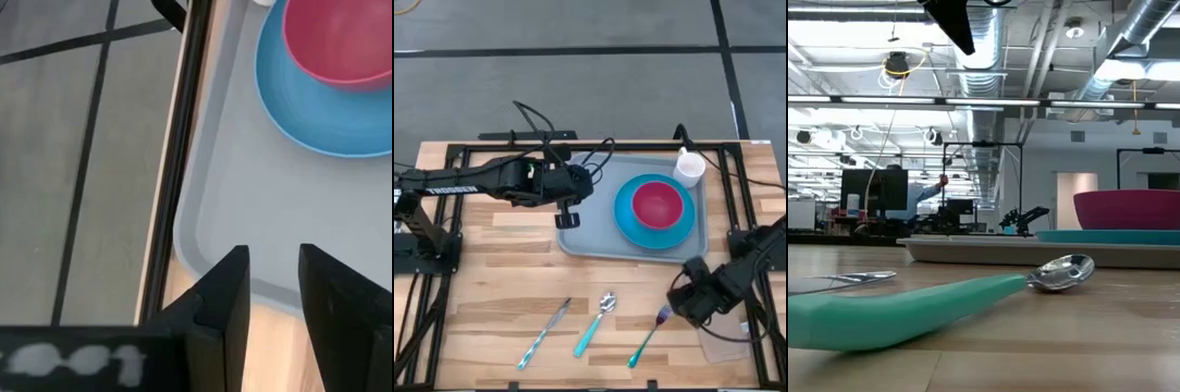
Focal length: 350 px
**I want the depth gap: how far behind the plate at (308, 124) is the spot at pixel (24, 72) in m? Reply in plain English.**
The extra depth of the spot at pixel (24, 72) over the plate at (308, 124) is 2.45 meters.

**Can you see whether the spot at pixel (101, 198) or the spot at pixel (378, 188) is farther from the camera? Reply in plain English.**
Of the two, the spot at pixel (101, 198) and the spot at pixel (378, 188), the farther is the spot at pixel (101, 198).

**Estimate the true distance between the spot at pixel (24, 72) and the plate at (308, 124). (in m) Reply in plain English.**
As the crow flies, the spot at pixel (24, 72) to the plate at (308, 124) is 2.95 meters.

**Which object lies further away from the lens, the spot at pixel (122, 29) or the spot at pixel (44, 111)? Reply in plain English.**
Given the spot at pixel (122, 29) and the spot at pixel (44, 111), the farther one from the lens is the spot at pixel (44, 111).

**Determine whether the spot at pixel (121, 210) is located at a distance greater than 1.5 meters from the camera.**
Yes.

